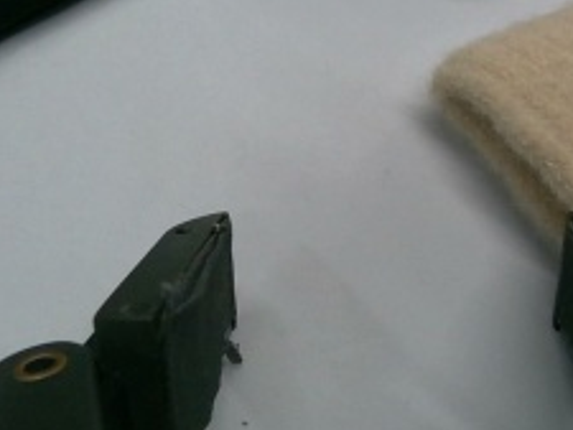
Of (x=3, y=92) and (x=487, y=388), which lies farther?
(x=3, y=92)

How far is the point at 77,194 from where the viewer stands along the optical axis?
134mm

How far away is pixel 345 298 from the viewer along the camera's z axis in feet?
0.377

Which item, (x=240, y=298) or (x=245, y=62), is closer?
(x=240, y=298)

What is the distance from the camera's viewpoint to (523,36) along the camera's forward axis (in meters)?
0.108

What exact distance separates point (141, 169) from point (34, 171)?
0.085 ft

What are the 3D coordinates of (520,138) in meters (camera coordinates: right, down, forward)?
(0.042, -0.014, 0.095)

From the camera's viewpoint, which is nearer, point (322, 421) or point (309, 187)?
point (322, 421)

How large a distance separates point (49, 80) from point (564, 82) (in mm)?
128

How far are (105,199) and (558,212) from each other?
97 millimetres

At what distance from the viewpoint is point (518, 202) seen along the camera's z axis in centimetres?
11.7

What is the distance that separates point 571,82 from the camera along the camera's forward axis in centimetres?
9.8

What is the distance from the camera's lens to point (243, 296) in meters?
0.117

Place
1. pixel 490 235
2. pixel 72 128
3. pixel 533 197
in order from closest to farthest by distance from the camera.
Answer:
pixel 533 197 < pixel 490 235 < pixel 72 128

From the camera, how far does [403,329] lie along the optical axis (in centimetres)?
11.1

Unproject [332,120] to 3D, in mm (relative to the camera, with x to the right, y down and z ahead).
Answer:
(12, -23, 138)

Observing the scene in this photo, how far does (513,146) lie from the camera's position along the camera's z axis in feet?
0.321

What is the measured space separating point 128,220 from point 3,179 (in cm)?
3.5

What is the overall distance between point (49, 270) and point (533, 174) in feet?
0.332

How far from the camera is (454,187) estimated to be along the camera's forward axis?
12.6cm

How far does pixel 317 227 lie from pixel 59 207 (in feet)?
0.194

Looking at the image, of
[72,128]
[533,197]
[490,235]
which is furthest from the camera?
[72,128]

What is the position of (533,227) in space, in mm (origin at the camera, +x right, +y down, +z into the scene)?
(54, 3, 116)
